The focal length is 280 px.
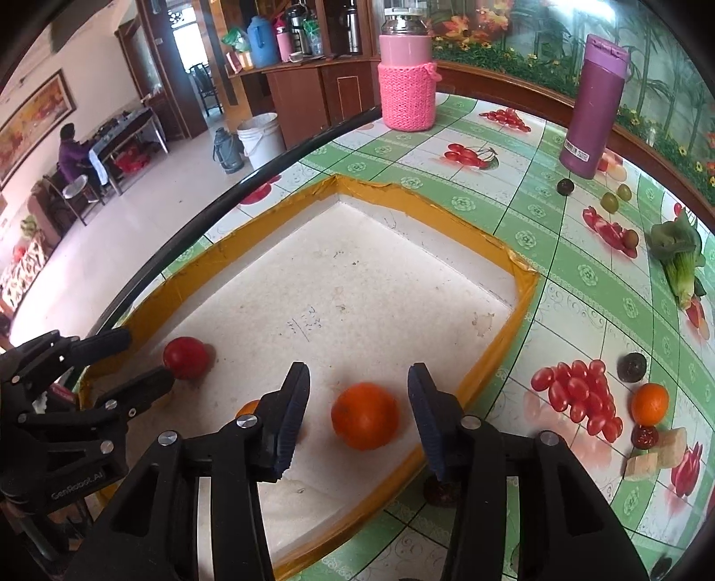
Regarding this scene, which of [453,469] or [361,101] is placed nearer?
[453,469]

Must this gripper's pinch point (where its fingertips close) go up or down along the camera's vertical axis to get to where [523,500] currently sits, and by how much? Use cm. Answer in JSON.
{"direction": "down", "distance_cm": 2.2}

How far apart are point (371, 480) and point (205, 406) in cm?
11.6

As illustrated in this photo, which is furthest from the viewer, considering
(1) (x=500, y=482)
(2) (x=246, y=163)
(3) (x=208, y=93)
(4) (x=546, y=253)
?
(3) (x=208, y=93)

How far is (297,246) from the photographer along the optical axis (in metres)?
0.219

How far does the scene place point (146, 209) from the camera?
70.41 inches

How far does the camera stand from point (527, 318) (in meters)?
0.165

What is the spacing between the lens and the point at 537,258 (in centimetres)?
19.1

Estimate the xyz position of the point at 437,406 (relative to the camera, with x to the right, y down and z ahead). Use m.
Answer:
(0.028, 0.037, 0.086)

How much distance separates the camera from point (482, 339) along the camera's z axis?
161 millimetres

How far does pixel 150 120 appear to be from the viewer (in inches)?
81.48

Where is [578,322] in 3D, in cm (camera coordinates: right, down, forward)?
(16.9, 1.9, 15.7)

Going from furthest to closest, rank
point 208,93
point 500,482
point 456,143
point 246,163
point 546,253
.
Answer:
point 208,93 → point 246,163 → point 456,143 → point 546,253 → point 500,482

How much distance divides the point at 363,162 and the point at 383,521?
0.325 metres

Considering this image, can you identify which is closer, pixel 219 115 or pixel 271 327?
pixel 271 327

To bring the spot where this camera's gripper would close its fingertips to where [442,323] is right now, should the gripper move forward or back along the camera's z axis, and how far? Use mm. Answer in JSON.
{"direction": "forward", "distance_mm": 41}

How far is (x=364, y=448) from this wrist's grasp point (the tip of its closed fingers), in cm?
3.9

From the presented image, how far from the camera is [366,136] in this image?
32.7 centimetres

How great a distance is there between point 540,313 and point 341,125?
349mm

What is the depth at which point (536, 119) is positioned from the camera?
0.318 m

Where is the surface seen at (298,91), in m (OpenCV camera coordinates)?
(-0.295, -1.074, 1.114)

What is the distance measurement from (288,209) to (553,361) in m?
0.231

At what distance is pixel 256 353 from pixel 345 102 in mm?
1387

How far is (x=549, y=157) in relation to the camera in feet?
0.936

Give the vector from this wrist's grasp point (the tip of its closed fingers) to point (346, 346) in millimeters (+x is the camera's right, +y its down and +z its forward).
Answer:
(-6, -7, 40)

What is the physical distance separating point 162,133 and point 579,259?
4.041 m

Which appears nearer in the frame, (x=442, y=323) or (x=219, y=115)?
(x=442, y=323)
